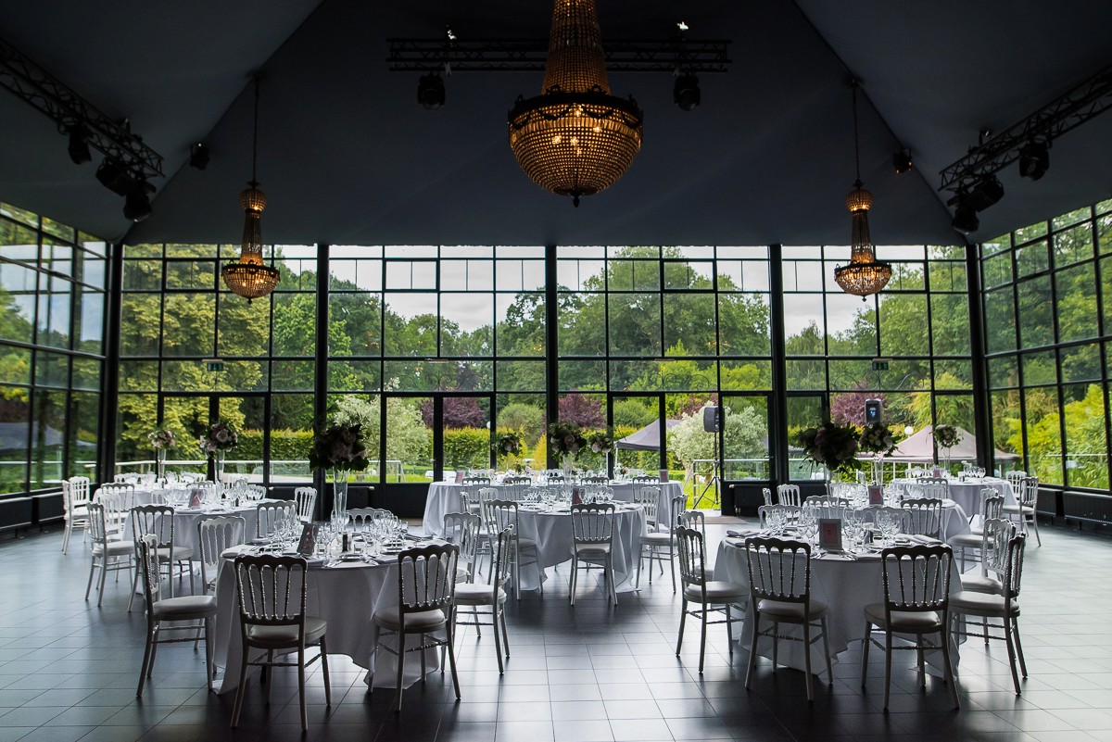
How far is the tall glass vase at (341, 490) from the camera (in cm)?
564.5
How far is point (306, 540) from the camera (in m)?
5.266
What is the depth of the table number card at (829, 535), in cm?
549.2
